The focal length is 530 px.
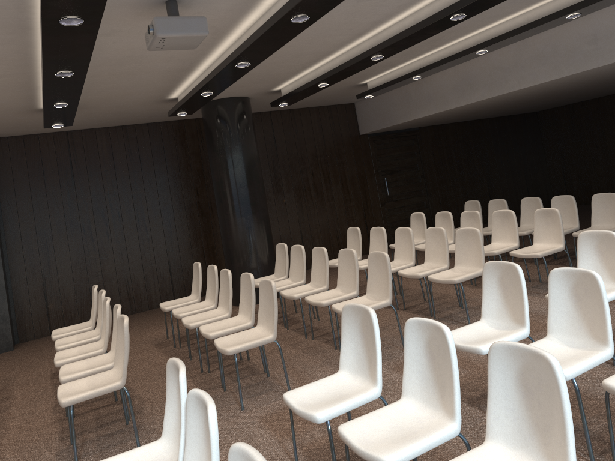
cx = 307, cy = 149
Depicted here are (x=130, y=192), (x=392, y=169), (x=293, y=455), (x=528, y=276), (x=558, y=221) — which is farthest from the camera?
(x=392, y=169)

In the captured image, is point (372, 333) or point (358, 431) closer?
point (358, 431)

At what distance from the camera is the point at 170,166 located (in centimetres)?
928

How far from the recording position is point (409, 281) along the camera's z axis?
766 cm

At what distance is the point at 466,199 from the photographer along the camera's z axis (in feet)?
40.0

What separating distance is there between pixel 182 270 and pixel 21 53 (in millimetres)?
5558

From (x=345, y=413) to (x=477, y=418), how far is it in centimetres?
92

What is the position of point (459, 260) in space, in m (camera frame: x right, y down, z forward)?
(1.69, 1.23, 5.83)

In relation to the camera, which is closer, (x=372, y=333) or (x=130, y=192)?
(x=372, y=333)

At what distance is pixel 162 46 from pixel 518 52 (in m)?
5.33

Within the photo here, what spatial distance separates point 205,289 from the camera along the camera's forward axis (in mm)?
9273

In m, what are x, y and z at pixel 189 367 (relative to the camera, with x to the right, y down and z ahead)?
(-1.22, 2.26, 5.43)

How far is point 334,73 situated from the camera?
641 centimetres

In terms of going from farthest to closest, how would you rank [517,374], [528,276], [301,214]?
1. [301,214]
2. [528,276]
3. [517,374]

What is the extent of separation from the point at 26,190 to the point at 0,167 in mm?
502

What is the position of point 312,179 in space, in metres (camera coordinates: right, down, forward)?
(0.09, 0.60, 10.48)

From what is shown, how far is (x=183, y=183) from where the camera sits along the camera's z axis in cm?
934

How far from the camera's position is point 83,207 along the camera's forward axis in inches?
338

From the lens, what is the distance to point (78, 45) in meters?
3.77

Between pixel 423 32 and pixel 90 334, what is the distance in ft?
15.4

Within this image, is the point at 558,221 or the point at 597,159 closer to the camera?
the point at 558,221

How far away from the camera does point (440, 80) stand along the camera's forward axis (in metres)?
8.76

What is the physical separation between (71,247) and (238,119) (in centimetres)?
341
